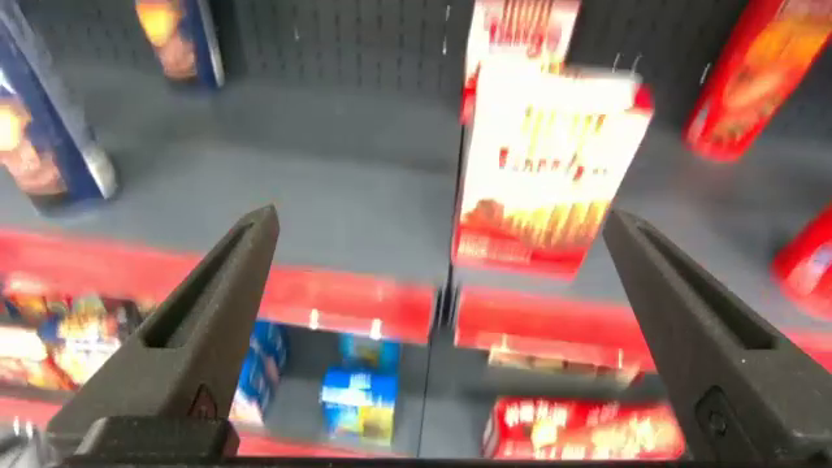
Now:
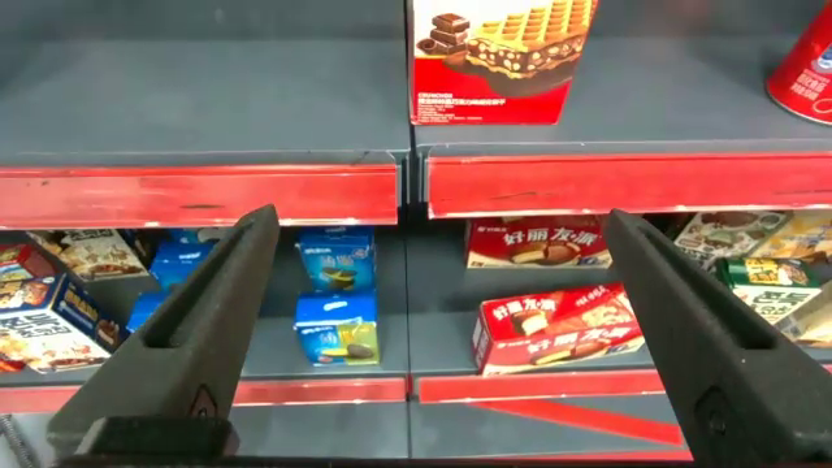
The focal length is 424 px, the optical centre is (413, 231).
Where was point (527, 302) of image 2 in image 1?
[538, 413]
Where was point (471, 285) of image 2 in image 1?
[489, 381]
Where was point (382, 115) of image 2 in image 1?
[428, 244]
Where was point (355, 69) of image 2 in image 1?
[411, 197]
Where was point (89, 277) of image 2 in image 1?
[148, 315]
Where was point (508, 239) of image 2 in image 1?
hidden
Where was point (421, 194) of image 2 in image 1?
[451, 320]
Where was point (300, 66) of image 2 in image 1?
[367, 189]
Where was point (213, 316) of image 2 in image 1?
on the gripper
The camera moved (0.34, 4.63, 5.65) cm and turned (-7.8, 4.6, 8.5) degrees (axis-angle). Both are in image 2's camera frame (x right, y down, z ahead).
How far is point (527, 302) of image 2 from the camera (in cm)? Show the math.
In image 1: (538, 413)
Lens distortion: small
With the camera's turn undone = (538, 413) rotated by (7.8, -4.6, -8.5) degrees = (517, 329)
Shift in y = 329 − 302 = 27 px
Pixels from centre = 329 − 231 = 98 px
Depth = (focal length × move down − pixels from centre × move ahead) ÷ shift = (424 × 4.63 − 98 × 5.65) ÷ 27 = (1963.12 − 553.7) ÷ 27 = 1409.42 ÷ 27 = 52.2 cm
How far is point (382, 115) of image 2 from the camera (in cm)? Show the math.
In image 1: (428, 244)
Lens distortion: small
With the camera's turn undone = (428, 244) rotated by (7.8, -4.6, -8.5) degrees = (391, 186)
Shift in y = 186 − 115 = 71 px
Pixels from centre = 186 − 231 = -45 px
Depth = (focal length × move down − pixels from centre × move ahead) ÷ shift = (424 × 4.63 − (-45) × 5.65) ÷ 71 = (1963.12 − (-254.25)) ÷ 71 = 2217.37 ÷ 71 = 31.2 cm
